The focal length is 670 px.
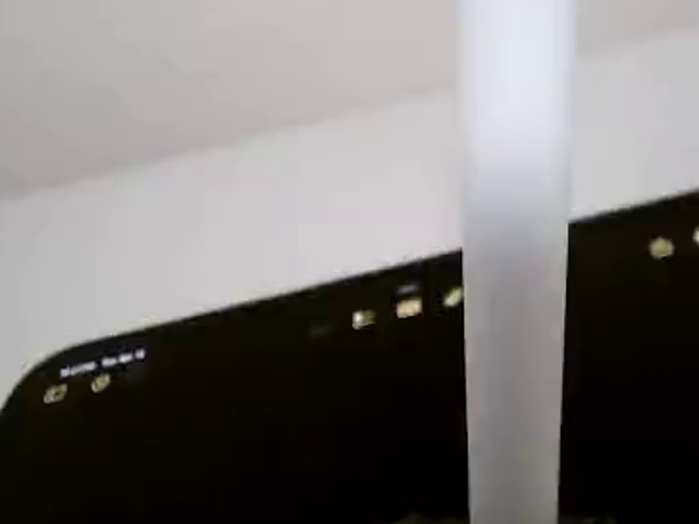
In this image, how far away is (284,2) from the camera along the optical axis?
1.007 ft

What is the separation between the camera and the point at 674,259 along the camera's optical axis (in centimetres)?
17.3

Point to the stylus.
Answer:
(517, 145)

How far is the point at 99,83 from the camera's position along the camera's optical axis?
33.7 centimetres

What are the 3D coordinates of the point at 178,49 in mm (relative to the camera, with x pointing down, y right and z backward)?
(-101, -81, -324)

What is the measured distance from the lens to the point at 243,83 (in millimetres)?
330

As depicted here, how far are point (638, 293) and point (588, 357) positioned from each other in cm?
2.5

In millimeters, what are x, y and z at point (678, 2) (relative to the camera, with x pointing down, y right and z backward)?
(-114, 144, -285)

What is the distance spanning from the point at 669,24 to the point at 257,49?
0.617ft

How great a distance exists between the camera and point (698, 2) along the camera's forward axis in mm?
283

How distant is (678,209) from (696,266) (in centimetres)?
2.6

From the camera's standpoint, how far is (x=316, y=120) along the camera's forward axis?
33.5 cm

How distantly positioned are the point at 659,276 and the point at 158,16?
252mm

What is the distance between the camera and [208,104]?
338mm

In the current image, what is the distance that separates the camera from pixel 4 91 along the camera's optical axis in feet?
1.127
